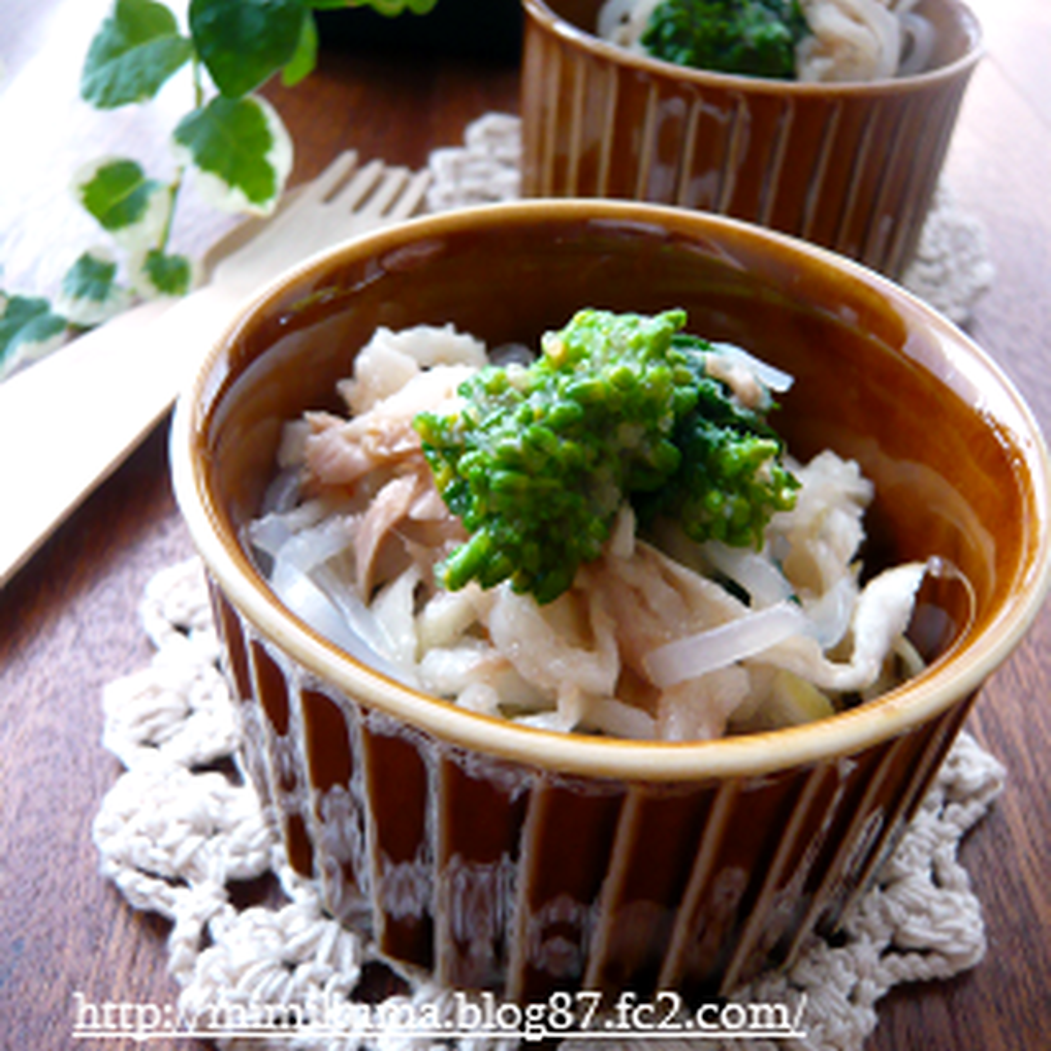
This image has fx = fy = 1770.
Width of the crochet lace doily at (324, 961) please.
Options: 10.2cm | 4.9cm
10.2cm

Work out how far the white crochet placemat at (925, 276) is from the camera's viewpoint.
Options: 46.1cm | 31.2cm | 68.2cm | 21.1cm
31.2cm

